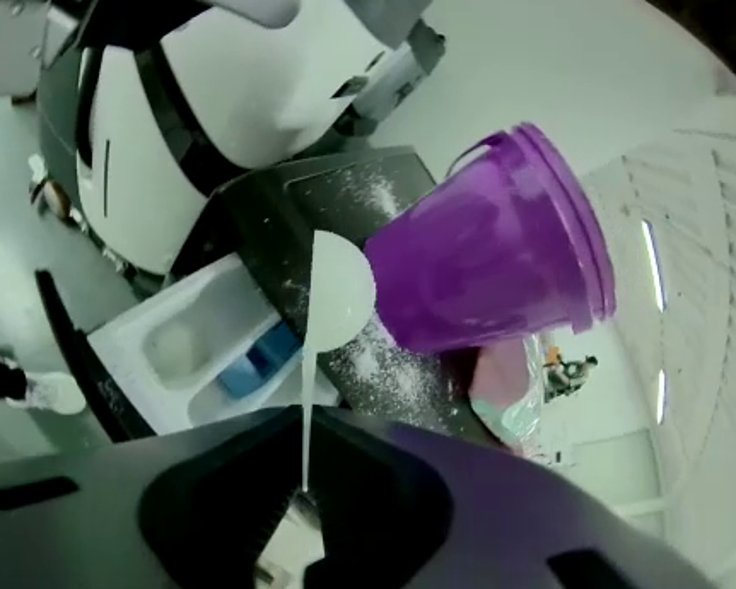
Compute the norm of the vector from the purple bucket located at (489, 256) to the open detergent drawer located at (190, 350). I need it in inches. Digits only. 7.9
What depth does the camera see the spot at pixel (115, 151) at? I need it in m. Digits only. 0.271
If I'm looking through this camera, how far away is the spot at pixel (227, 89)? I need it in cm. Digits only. 24.5
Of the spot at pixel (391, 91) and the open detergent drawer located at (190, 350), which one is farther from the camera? spot at pixel (391, 91)
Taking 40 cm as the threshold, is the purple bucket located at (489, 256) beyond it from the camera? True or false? false
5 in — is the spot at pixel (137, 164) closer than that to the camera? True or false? false
